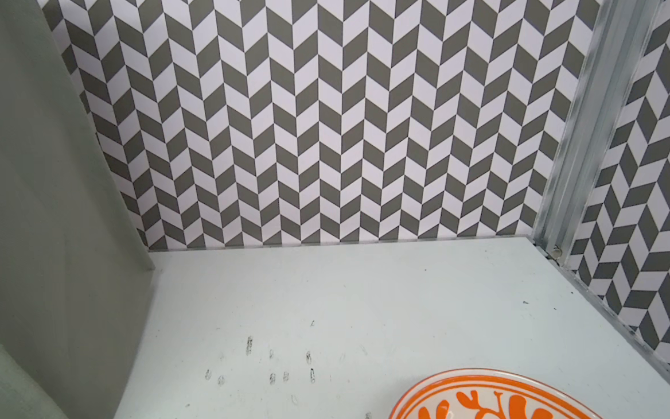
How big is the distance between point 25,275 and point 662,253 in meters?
0.53

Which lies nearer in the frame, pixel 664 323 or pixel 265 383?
pixel 265 383

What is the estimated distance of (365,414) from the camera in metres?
0.27

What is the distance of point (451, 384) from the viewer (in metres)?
0.23

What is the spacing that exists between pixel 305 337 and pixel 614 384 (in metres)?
0.24

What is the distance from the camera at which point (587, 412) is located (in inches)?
8.22

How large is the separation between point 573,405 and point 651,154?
0.32 m

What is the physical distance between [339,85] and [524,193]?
0.26m

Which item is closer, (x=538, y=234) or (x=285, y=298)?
(x=285, y=298)

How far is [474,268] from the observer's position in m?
0.46

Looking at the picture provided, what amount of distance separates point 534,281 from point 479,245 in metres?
0.08

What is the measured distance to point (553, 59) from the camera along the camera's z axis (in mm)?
474

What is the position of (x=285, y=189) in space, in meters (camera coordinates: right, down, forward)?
(-0.062, -0.021, 0.486)

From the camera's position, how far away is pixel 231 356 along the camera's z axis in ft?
1.01

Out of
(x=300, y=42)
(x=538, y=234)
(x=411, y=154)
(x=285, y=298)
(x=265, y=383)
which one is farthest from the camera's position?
(x=538, y=234)

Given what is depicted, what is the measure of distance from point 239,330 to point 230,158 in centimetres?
20.6

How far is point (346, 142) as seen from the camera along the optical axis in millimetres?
476

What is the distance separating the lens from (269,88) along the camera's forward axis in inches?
17.38

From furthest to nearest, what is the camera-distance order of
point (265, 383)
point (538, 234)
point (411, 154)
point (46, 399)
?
point (538, 234)
point (411, 154)
point (265, 383)
point (46, 399)

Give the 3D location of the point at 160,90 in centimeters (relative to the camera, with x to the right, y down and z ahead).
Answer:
(-19.3, -12.1, 42.4)

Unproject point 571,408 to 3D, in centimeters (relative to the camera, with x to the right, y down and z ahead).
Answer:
(12.4, 10.0, 21.3)

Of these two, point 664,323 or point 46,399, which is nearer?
point 46,399

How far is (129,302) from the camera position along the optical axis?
314mm
